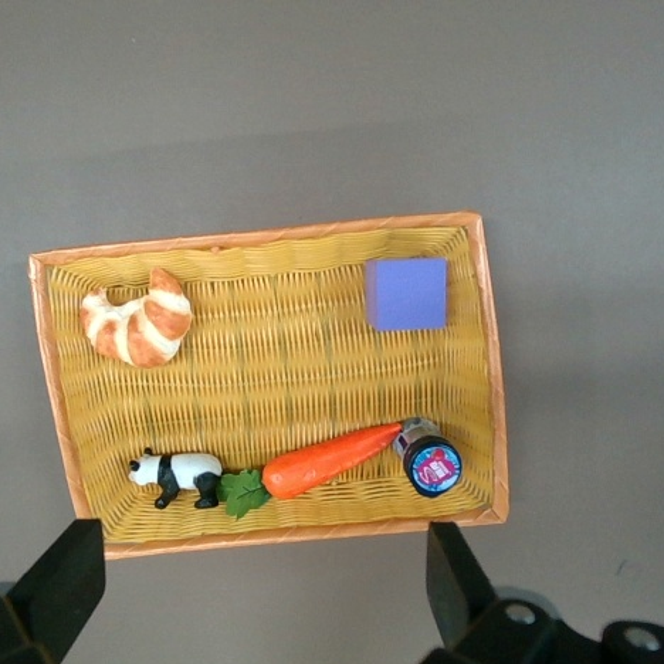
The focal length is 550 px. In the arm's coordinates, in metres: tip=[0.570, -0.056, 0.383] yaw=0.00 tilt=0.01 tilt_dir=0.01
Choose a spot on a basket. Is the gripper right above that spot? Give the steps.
Basket: pixel (281, 368)
Going straight down, the gripper lands at: (285, 375)
Gap right in the image ≈ -0.003 m
Gap up in the image ≈ 0.007 m
Image right, in the arm's axes = (cos(yaw), sin(yaw)) = (cos(0.00), sin(0.00)) = (1.000, 0.000)
Image up, in the arm's axes = (-sin(yaw), cos(yaw)) = (0.000, 1.000)
Move = gap right × image right + gap up × image up = -0.003 × (1.000, 0.000) + 0.007 × (0.000, 1.000) = (-0.003, 0.007) m
New position = tip + move = (0.570, -0.056) + (-0.003, 0.007) = (0.567, -0.049) m
Distance to move = √((-0.003)² + 0.007²) = 0.008 m
Lined up (within 0.02 m)? 0.008 < 0.02, so yes
